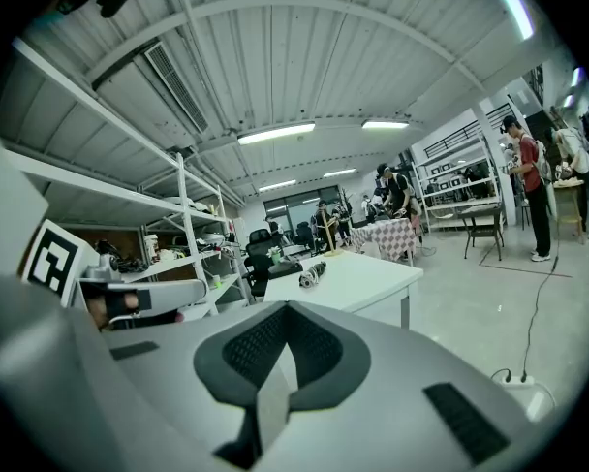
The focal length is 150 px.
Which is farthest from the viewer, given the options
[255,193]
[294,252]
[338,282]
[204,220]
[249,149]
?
[294,252]

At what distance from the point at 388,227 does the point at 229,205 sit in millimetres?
4489

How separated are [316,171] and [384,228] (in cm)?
360.3

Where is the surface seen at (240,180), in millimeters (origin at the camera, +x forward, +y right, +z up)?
(3975, -1575, 1620)

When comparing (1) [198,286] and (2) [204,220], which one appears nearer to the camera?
(1) [198,286]

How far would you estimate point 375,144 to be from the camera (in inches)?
144.93

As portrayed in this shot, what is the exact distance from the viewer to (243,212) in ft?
16.569

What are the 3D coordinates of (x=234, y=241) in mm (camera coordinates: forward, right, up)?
(2004, -853, -86)

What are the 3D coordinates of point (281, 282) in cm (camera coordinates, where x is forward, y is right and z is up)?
(78.5, -7.1, -25.7)

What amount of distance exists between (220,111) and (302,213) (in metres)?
3.822

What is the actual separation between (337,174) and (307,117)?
3120 millimetres

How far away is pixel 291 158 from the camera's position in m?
3.650

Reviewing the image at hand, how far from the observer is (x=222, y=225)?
2.126 metres

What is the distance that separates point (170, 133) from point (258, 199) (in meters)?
3.879

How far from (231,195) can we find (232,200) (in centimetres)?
34.1

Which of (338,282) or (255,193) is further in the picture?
(255,193)

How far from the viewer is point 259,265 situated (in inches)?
82.38

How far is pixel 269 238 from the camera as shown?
2162 millimetres

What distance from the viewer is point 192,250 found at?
1071 millimetres

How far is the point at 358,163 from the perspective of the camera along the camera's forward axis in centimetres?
471.0

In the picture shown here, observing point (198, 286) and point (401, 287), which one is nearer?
point (198, 286)

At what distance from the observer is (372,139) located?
10.892 ft

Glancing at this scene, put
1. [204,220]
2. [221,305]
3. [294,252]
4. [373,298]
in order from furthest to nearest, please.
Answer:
[294,252], [221,305], [204,220], [373,298]
